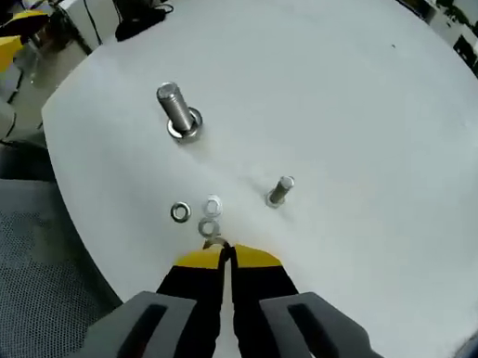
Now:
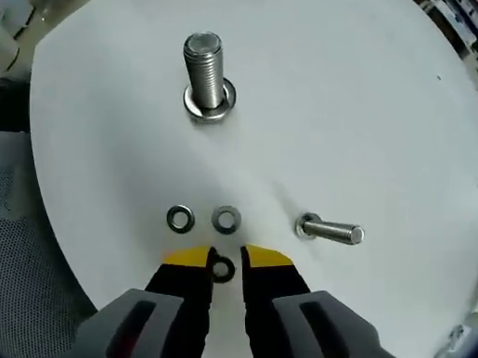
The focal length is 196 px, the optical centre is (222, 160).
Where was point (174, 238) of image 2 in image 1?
[178, 228]
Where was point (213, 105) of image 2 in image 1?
[188, 127]
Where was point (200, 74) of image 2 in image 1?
[172, 109]
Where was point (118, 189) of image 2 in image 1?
[132, 201]
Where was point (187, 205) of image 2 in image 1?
[184, 201]
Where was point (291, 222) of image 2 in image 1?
[263, 197]
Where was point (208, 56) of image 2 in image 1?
[171, 96]
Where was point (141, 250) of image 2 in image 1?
[155, 243]
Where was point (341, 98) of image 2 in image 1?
[288, 97]
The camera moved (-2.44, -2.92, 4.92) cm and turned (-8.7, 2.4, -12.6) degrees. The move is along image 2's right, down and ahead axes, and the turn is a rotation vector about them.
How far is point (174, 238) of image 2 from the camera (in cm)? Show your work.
In image 1: (178, 228)
Lens distortion: too large to triangulate
Depth by eye ≈ 12.6 cm
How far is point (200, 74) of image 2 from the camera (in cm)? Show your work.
In image 1: (172, 109)
Lens distortion: too large to triangulate
Depth by eye ≈ 9.3 cm
